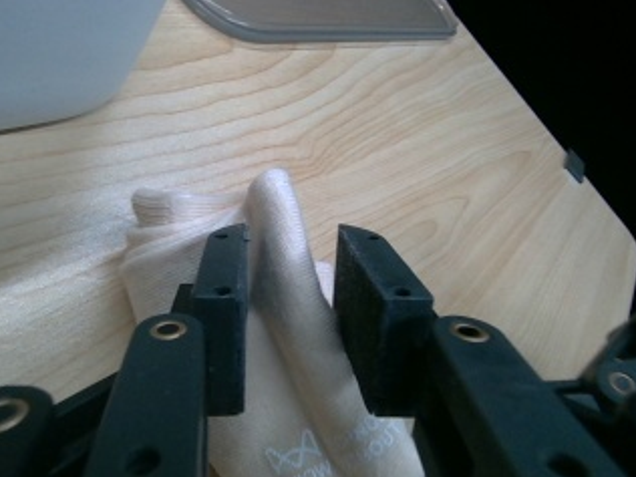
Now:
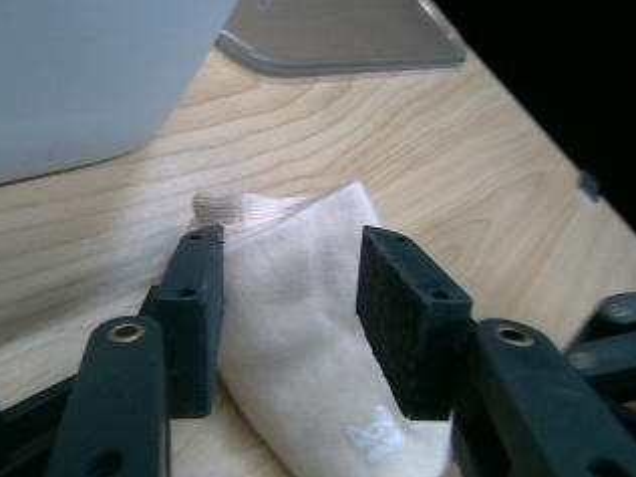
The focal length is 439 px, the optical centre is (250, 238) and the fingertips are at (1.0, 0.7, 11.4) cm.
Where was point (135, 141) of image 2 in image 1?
[90, 102]
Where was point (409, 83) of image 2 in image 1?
[395, 55]
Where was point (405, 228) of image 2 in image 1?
[381, 201]
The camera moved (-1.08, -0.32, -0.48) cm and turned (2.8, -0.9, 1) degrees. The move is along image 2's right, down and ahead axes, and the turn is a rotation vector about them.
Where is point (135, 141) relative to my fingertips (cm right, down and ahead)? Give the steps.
In image 1: (90, 102)
Lens distortion: small
Without the rotation = (90, 102) rotated by (-2.8, 0.9, -1) degrees = (98, 129)
Shift in x = 98 − 135 = -37 px
Pixels from centre = 98 − 250 = -152 px
Depth = (focal length × move right − pixels from centre × move ahead) / shift = (439 × (-1.08) − (-152) × (-0.48)) / (-37) = (-474.12 − 72.96) / (-37) = -547.08 / (-37) = 14.8 cm
Right of the camera = (x − centre x) × depth / focal length = (135 − 250) × 14.8 / 439 = -3.9 cm
Down from the camera = (y − centre y) × depth / focal length = (141 − 238) × 14.8 / 439 = -3.3 cm
From the fingertips = (right, down, depth) − fingertips = (-3.9, -3.3, 14.8) − (1.0, 0.7, 11.4) = (-4.9, -4.0, 3.4) cm
Would the fingertips close on that exact spot? no
